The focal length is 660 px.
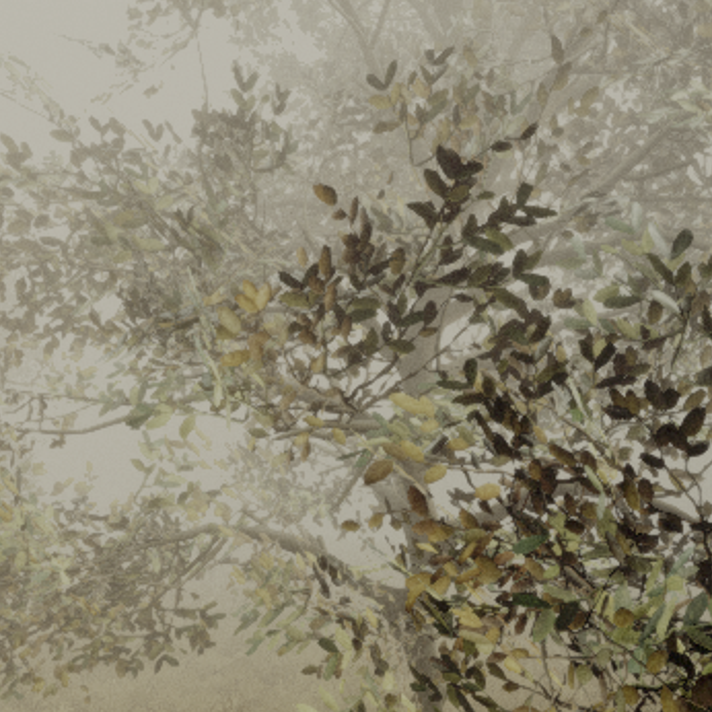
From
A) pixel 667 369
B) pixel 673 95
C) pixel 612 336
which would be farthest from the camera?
pixel 667 369

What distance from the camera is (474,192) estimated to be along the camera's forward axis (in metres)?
8.69

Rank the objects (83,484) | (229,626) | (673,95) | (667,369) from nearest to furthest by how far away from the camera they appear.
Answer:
(673,95), (83,484), (667,369), (229,626)

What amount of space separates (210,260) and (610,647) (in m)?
4.00

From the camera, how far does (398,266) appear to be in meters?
3.65

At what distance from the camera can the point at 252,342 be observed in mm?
3252

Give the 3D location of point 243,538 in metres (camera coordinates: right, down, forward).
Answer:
(-1.18, 2.00, 7.29)

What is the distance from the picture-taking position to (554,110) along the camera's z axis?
841cm

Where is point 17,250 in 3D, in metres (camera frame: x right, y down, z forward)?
(-3.40, -1.07, 7.10)

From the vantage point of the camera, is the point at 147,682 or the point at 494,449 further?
the point at 147,682

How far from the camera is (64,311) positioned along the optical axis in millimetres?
7822

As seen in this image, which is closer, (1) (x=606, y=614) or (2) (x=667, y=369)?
(1) (x=606, y=614)

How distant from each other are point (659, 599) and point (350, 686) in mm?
10875

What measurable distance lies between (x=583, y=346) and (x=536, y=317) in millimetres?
874

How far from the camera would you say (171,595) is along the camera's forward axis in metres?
20.4

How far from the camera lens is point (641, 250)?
12.6 ft

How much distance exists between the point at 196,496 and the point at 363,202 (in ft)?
15.1

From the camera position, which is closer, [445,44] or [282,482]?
[445,44]

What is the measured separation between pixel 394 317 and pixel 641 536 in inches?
74.2

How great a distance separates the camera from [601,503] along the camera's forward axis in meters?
2.65

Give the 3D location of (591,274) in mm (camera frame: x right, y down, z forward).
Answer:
(1488, -502, 4005)

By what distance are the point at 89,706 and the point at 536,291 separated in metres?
10.7

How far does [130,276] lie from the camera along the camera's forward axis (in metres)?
7.63
